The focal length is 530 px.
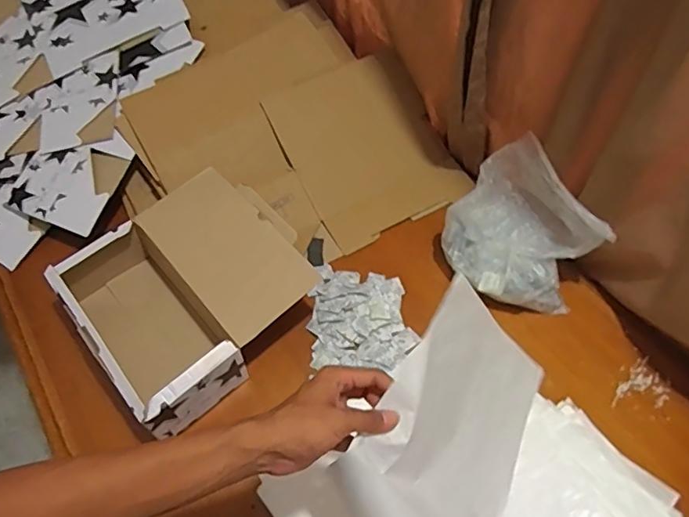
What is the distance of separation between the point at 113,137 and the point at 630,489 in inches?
36.04

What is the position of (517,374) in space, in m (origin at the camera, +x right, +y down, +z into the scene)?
(0.191, 0.129, 0.599)

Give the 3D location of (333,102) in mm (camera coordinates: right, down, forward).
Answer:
(-20, -285, 961)

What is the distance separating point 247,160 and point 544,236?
494 mm

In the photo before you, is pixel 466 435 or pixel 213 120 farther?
pixel 213 120

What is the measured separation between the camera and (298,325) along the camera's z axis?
795mm

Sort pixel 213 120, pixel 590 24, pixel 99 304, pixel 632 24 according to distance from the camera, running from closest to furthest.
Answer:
pixel 632 24
pixel 590 24
pixel 99 304
pixel 213 120

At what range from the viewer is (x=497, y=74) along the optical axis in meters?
0.773

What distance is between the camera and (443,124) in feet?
3.055

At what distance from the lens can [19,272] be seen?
866mm

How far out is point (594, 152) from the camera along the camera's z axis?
68.6cm

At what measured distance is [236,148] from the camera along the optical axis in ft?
3.007

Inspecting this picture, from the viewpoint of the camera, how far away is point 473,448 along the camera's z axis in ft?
1.813

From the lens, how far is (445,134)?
3.142 ft

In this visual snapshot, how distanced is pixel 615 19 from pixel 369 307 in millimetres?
461

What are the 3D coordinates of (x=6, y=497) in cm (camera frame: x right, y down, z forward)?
(-24.2, 17.2, 36.0)

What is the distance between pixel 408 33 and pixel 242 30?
342 millimetres

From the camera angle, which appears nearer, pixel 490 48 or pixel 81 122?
pixel 490 48

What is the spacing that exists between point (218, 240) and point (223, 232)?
0.050 ft

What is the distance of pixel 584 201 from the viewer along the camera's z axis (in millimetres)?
753

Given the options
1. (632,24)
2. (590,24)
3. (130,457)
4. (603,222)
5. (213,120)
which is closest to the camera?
(130,457)

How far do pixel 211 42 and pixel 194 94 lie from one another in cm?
13.2

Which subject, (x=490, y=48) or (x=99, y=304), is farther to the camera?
(x=99, y=304)
